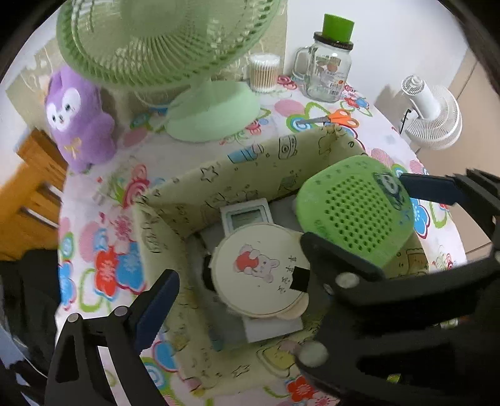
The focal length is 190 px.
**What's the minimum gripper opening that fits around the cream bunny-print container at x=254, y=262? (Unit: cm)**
6.0 centimeters

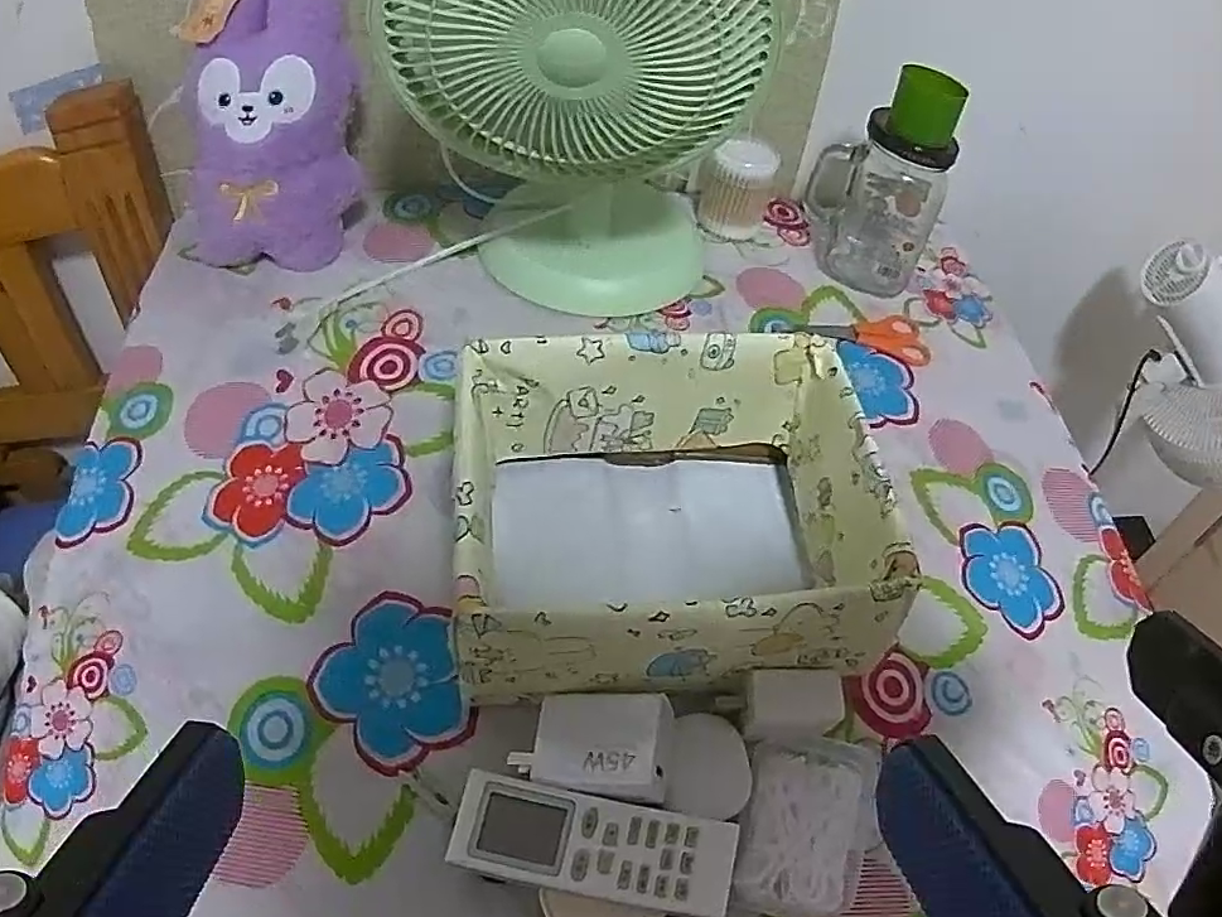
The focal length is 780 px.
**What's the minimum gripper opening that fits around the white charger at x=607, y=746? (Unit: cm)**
6.0 centimeters

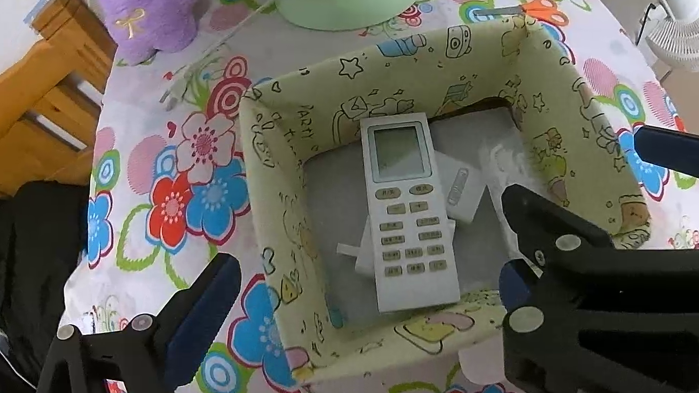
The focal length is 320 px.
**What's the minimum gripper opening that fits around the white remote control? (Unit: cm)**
4.3 centimeters

